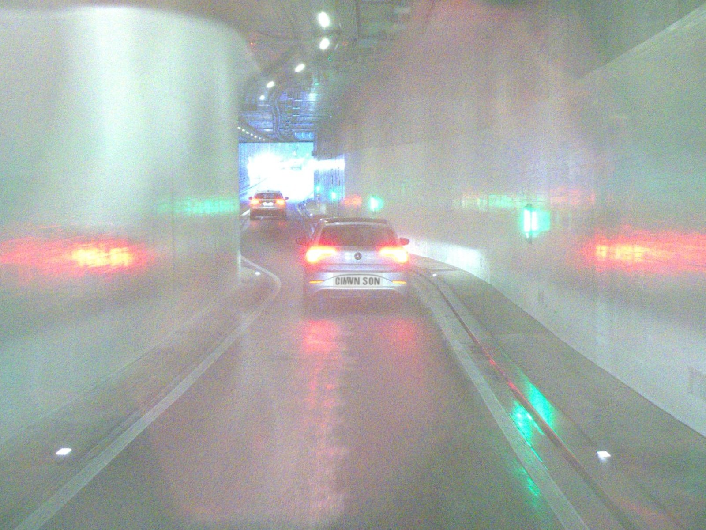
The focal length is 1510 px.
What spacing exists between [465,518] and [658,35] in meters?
5.86

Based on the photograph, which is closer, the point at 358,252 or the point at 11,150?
the point at 11,150

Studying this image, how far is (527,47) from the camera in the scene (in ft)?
78.3

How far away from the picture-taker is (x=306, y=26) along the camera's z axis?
26596mm

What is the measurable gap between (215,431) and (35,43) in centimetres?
320

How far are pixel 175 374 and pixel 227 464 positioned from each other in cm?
538

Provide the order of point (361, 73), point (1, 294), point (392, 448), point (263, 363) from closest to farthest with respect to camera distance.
point (1, 294) → point (392, 448) → point (263, 363) → point (361, 73)

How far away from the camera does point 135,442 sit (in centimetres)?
1093

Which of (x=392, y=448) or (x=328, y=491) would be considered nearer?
(x=328, y=491)

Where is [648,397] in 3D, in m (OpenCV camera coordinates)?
(2.59, 1.15, 13.20)

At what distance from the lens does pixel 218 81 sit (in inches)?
936

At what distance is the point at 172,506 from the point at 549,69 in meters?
13.4

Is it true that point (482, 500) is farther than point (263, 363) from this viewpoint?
No

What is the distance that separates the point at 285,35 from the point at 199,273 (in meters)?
12.2

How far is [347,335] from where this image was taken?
2315 cm

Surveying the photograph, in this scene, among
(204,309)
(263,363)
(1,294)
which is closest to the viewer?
(1,294)

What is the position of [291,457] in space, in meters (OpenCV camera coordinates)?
(-0.42, 1.31, 10.39)

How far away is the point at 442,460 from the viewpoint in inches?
404

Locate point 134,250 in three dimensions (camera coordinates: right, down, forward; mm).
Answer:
(-2212, -146, 15363)

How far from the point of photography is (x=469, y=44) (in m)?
34.4

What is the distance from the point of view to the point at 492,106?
3060 centimetres

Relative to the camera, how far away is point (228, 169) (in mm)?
24813

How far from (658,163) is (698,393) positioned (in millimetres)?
2169
